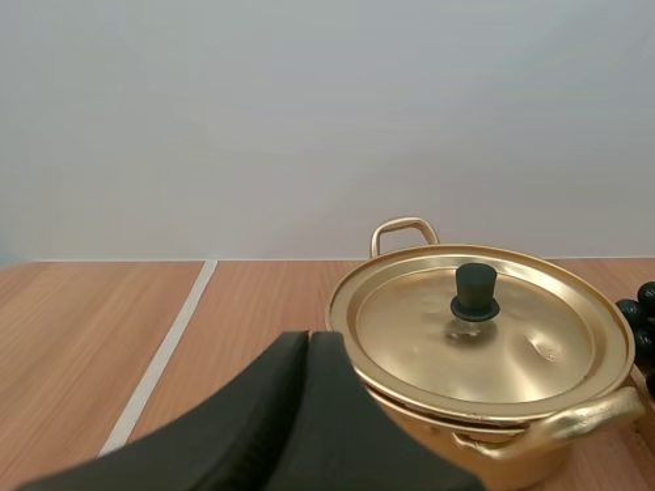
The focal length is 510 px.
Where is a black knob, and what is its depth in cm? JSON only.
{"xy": [477, 292], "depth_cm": 27.8}
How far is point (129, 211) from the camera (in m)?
0.484
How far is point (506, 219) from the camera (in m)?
0.488
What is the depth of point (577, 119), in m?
0.445
